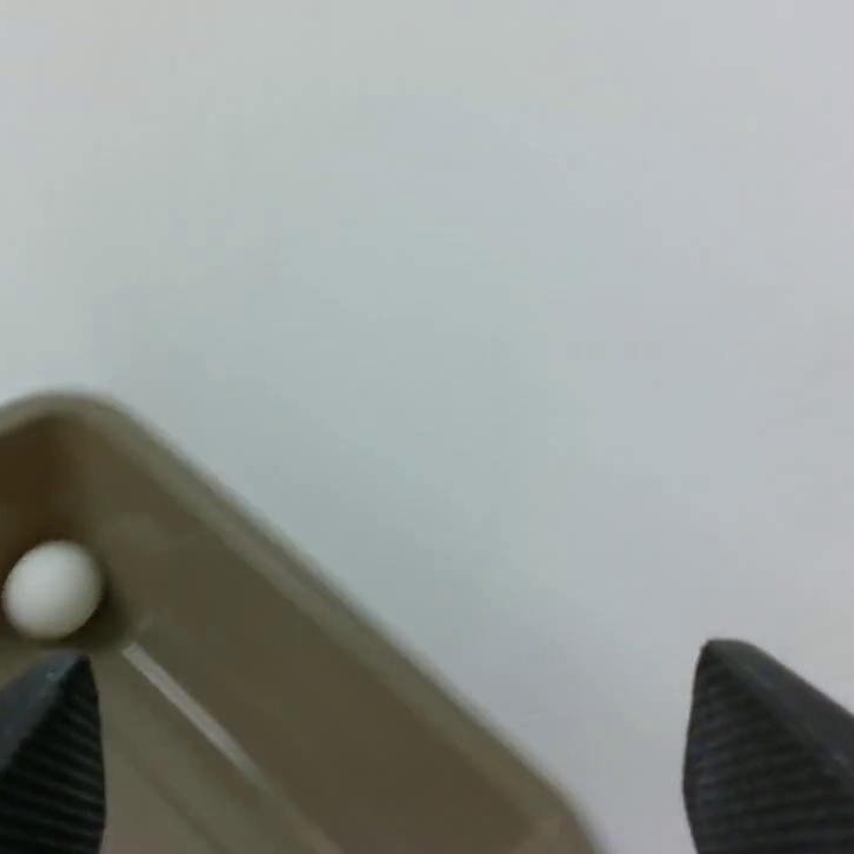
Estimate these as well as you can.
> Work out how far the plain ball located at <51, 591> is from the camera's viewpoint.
49.4 centimetres from the camera.
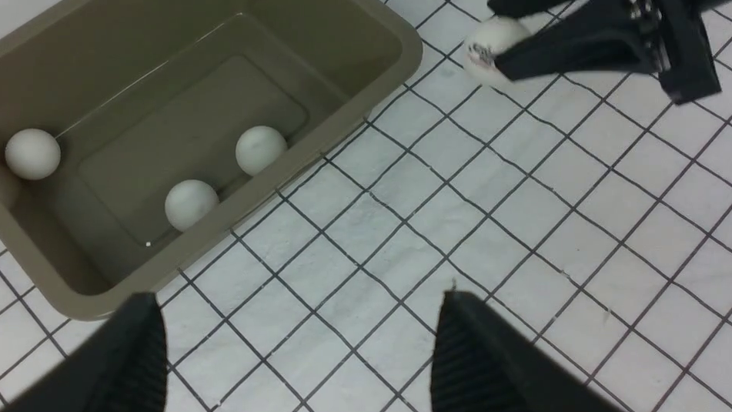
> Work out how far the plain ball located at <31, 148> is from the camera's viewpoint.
53.5 centimetres from the camera.
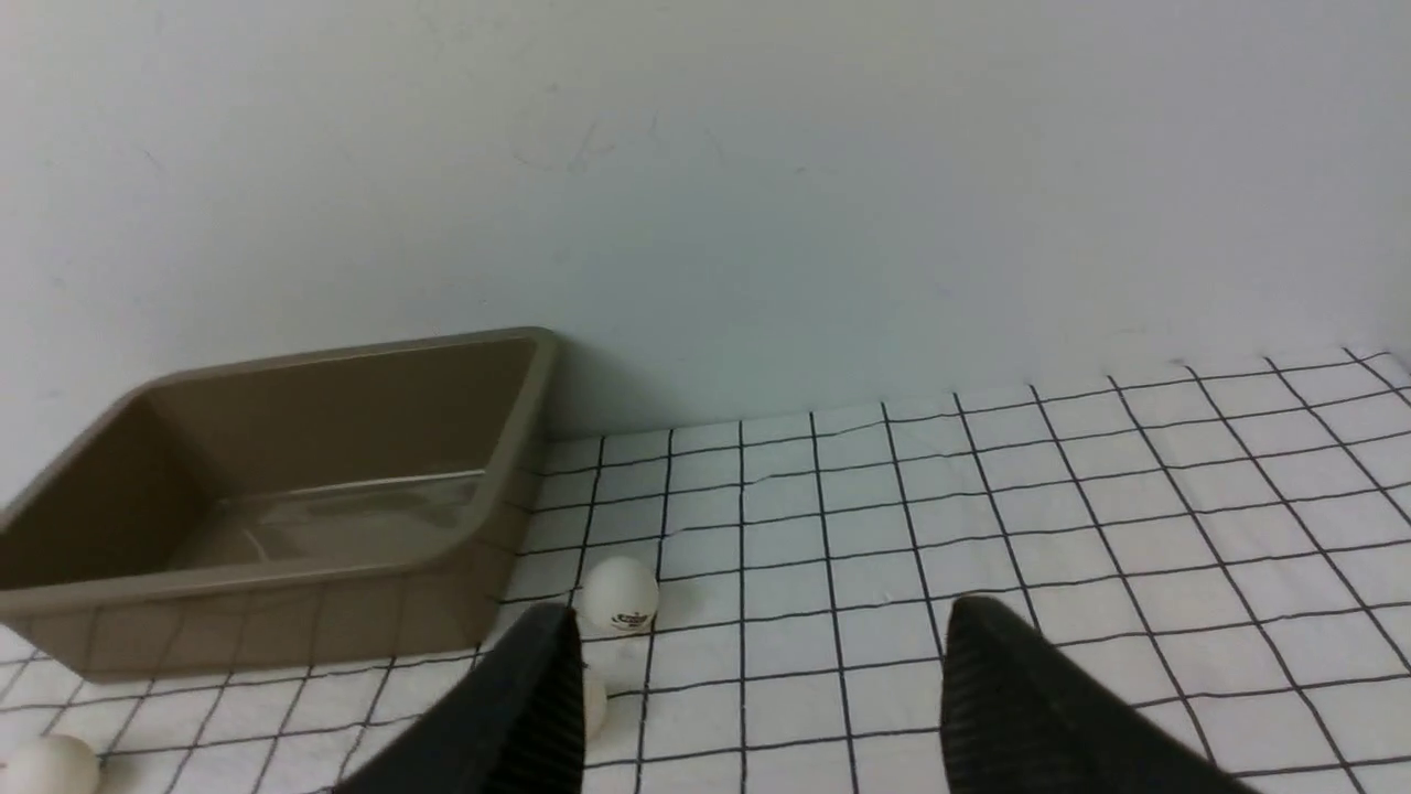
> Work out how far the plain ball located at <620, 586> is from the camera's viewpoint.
51.9 centimetres from the camera.
